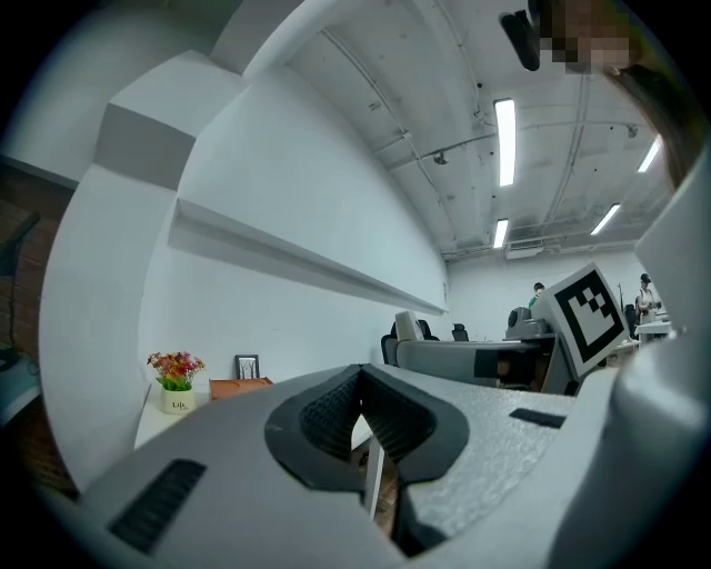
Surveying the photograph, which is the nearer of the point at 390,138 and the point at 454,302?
the point at 390,138

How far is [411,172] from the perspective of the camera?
206.9 centimetres

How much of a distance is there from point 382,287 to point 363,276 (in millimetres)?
434

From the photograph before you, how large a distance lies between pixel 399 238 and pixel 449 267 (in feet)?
11.69

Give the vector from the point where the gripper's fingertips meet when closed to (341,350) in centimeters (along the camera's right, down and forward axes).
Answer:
(-11.8, 45.8, 110.7)

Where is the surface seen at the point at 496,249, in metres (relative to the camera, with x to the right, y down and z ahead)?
(3.904, -0.948, 3.845)

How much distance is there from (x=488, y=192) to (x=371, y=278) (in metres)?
2.80

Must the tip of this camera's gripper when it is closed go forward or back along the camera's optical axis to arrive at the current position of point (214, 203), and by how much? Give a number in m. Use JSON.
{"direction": "forward", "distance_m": 0.415}

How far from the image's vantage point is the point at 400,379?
83 millimetres

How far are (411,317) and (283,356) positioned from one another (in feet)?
3.06

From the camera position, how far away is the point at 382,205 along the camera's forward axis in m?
1.73

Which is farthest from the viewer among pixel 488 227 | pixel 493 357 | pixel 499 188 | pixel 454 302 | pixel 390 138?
pixel 454 302

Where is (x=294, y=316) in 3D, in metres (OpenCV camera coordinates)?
(-0.366, 0.197, 0.960)

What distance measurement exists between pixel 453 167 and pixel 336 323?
266.0 cm

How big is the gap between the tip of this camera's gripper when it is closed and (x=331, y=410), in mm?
42

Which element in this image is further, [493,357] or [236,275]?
[236,275]

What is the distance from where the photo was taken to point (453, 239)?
11.838ft

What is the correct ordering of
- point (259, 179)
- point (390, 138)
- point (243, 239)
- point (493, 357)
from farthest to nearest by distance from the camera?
point (390, 138) > point (243, 239) > point (259, 179) > point (493, 357)

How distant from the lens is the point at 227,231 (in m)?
0.69

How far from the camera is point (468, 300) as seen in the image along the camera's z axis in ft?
13.91

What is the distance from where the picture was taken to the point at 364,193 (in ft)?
4.80

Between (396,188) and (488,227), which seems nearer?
(396,188)

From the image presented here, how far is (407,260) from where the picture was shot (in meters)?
2.08

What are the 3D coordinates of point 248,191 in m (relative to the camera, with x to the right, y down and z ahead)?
(-0.498, -0.424, 0.641)

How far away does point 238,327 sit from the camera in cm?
70.2

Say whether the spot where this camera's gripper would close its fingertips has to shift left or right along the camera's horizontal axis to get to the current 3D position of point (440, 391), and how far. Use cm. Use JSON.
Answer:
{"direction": "right", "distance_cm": 3.4}

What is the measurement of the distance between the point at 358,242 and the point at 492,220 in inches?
137.74
